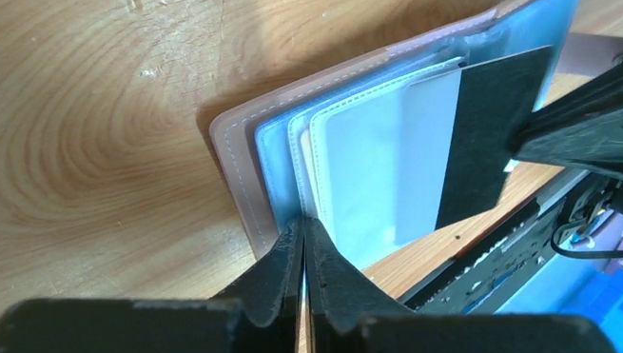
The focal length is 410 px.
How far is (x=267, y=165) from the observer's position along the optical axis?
123mm

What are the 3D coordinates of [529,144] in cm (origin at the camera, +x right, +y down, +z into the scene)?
(8.2, -1.2, 15.5)

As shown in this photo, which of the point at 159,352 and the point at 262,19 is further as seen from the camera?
the point at 262,19

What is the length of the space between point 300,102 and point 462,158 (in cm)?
7.3

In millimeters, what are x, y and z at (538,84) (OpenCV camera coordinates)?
(80, -33, 145)

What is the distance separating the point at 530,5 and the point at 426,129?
0.197 ft

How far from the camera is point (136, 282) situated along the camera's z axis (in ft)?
0.410

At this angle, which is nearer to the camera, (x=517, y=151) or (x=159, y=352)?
(x=159, y=352)

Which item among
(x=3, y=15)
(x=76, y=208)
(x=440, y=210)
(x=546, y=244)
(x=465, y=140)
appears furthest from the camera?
(x=546, y=244)

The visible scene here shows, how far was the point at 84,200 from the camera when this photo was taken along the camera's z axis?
103 mm

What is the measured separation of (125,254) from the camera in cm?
11.8

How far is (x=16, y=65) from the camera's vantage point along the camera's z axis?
3.19 inches

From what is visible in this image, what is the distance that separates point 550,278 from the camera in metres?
0.503

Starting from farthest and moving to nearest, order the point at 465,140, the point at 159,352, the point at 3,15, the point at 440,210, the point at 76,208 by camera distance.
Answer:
the point at 440,210 → the point at 465,140 → the point at 76,208 → the point at 3,15 → the point at 159,352

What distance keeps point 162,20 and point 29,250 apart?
2.57 inches

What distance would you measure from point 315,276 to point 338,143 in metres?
0.053

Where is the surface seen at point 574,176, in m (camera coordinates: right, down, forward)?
(0.233, 0.000, 0.365)

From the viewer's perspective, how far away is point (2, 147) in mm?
86

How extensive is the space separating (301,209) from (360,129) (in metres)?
0.033

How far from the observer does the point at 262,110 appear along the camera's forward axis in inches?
4.62

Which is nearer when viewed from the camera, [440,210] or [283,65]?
[283,65]

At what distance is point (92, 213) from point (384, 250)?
0.119 meters

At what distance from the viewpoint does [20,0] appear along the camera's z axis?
0.077 meters
